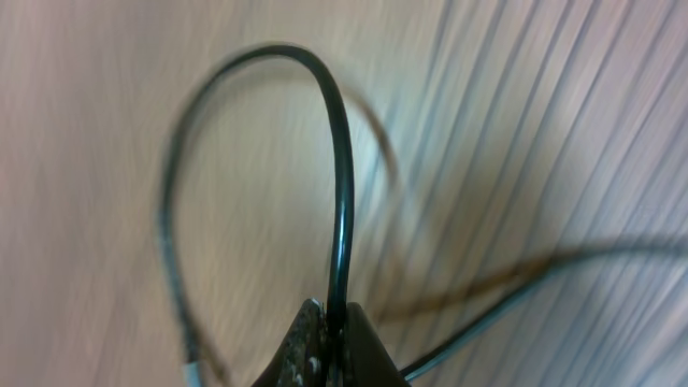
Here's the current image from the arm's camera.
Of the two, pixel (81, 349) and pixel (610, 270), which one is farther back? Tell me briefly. Pixel (81, 349) is more distant.
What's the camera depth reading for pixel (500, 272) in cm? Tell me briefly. Its depth is about 14.7 cm.
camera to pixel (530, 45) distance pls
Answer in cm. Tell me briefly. About 14.2 cm from the camera.
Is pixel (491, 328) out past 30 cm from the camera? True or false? False
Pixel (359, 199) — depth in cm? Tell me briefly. It's roughly 16.2 cm from the lens.
